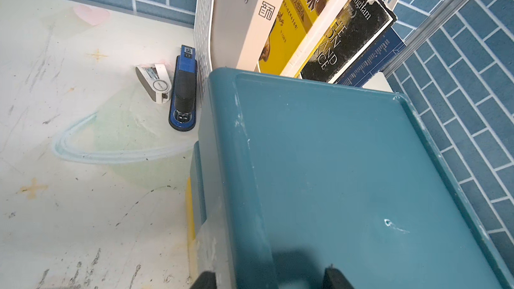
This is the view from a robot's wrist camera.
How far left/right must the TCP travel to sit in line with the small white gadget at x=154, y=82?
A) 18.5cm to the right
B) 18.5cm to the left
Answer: B) 18.5cm to the left
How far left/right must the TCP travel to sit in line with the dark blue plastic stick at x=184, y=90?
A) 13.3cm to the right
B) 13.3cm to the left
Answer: B) 13.3cm to the left
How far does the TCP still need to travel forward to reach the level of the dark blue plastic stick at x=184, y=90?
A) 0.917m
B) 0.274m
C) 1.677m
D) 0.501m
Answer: B) 0.274m
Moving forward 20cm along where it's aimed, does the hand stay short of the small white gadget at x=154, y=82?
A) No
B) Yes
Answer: B) Yes
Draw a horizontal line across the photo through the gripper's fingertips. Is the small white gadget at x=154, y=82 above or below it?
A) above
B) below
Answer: A) above
